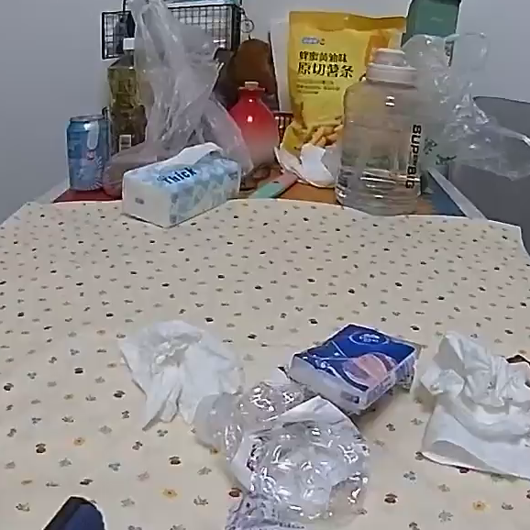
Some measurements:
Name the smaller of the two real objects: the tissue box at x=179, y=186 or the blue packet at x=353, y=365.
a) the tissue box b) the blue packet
b
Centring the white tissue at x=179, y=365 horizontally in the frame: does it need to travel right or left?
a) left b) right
b
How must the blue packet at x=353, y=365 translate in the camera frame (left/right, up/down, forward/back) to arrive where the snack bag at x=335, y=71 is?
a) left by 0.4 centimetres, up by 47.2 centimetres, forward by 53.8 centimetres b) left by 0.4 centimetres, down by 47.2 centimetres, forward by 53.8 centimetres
a
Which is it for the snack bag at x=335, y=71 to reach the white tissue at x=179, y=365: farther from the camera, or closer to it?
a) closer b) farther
a
